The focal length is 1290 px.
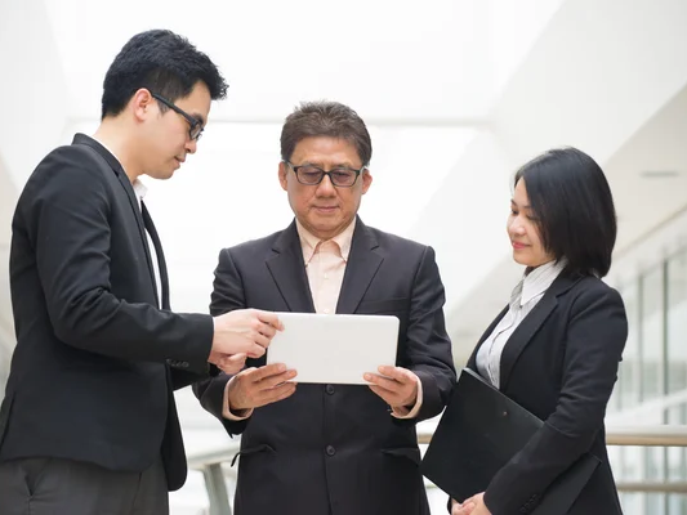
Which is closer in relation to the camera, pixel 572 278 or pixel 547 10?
pixel 572 278

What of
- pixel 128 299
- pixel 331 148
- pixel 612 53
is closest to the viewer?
pixel 128 299

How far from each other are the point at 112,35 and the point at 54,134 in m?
1.48

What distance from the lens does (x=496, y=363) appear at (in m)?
4.03

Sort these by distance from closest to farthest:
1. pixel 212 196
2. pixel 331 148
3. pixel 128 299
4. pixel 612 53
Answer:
1. pixel 128 299
2. pixel 331 148
3. pixel 612 53
4. pixel 212 196

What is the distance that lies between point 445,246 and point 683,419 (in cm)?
415

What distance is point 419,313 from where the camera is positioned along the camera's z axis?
13.9 ft

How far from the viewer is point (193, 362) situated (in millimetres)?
3519

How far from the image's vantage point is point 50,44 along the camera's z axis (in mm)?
12908

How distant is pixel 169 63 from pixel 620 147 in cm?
813

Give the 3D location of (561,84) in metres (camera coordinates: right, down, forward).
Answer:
(2.06, -1.64, 12.24)

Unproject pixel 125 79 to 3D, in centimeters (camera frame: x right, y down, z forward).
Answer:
(-65, -53, 386)

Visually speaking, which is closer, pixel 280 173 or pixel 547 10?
pixel 280 173

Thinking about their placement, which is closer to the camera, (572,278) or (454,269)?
(572,278)

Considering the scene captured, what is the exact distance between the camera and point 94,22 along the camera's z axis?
13.4m

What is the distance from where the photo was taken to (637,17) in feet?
33.2

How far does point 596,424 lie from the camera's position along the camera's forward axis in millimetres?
3709

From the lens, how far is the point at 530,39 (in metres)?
12.1

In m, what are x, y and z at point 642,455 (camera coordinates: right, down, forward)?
(4.16, 2.75, 18.02)

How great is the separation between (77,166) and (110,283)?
336 mm

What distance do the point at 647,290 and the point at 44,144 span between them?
8.32m

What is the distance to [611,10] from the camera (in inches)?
407

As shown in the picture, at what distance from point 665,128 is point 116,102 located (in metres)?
7.76
